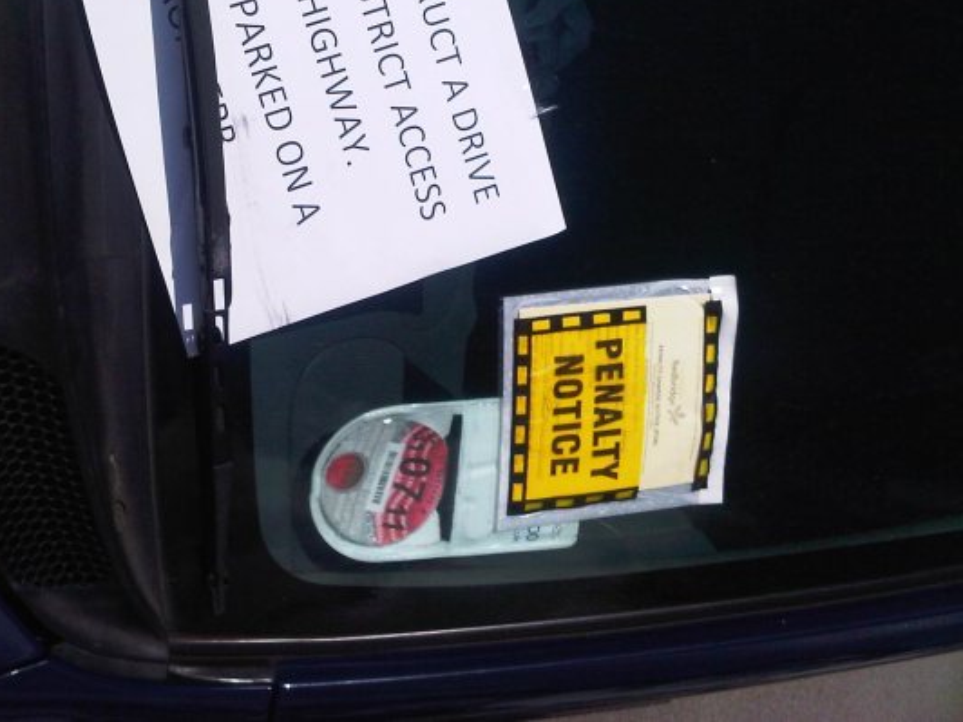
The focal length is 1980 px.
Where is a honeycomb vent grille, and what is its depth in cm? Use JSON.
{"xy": [19, 462], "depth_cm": 106.0}
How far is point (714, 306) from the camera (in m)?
1.142
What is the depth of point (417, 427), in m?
1.131
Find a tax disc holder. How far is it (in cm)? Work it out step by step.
Position in the image: (419, 485)
Opposite edges: (312, 475), (576, 523)
Size in the image = sqrt((576 - 312)^2 + (523 - 475)^2) = 268 px
True size: about 15.5 cm
Distance = focal length * true size / size in the image = 1980 * 15.5 / 268 = 114.5 cm
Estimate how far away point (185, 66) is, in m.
1.037
